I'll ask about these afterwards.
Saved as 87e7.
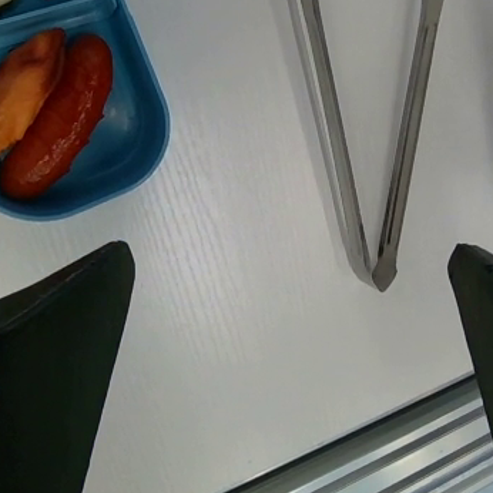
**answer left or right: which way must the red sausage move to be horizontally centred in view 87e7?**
Right.

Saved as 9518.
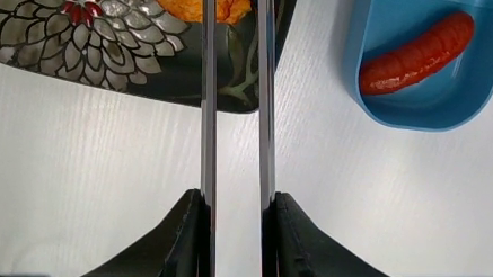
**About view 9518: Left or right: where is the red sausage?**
Right.

